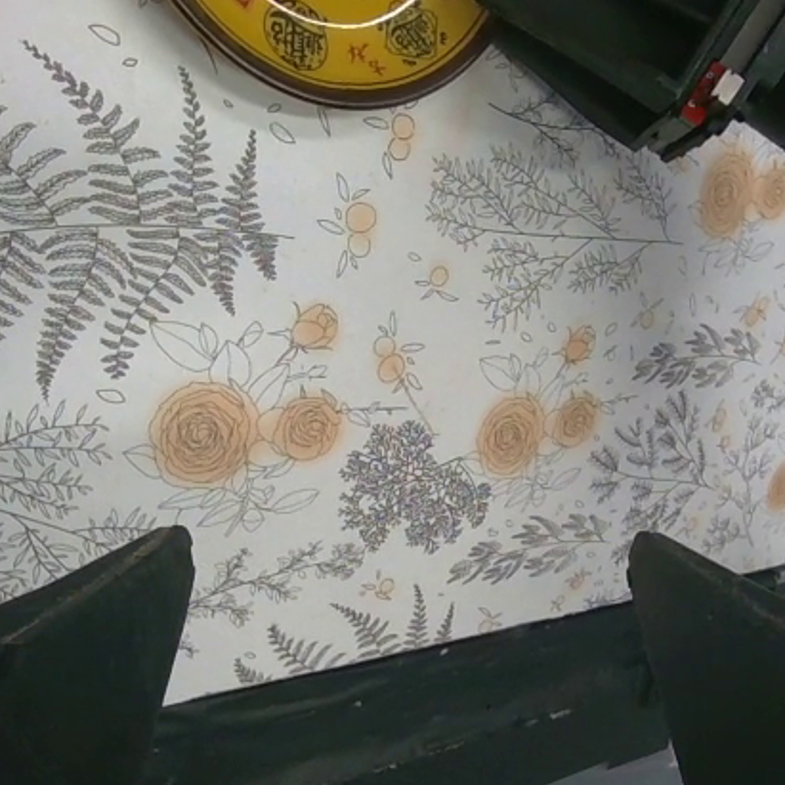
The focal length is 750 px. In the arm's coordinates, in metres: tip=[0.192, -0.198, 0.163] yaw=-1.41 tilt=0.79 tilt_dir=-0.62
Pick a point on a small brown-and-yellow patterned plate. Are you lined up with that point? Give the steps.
Small brown-and-yellow patterned plate: at (331, 48)
Where the gripper would land if lowered straight down: (174, 391)
Gap right in the image ≈ 0.060 m
Gap up in the image ≈ 0.111 m
Image right, in the arm's axes = (cos(yaw), sin(yaw)) = (cos(-1.41), sin(-1.41)) = (0.160, -0.987)
Image up, in the arm's axes = (-sin(yaw), cos(yaw)) = (0.987, 0.160)
Move = gap right × image right + gap up × image up = 0.060 × (0.160, -0.987) + 0.111 × (0.987, 0.160) = (0.119, -0.041) m
Target = tip + move = (0.192, -0.198) + (0.119, -0.041) = (0.311, -0.239) m
Distance to move = √(0.119² + (-0.041)²) = 0.126 m
Lined up (within 0.02 m)? 0.126 ≥ 0.02, so no
